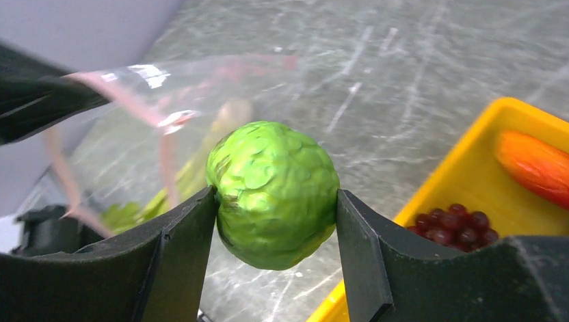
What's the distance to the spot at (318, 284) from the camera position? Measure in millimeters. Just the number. 401
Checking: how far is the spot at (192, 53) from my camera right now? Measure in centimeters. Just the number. 64.4
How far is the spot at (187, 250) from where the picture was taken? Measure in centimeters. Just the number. 10.5
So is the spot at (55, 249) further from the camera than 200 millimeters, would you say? Yep
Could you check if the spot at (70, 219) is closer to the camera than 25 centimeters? Nope
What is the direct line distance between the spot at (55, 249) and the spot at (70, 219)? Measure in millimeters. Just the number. 48
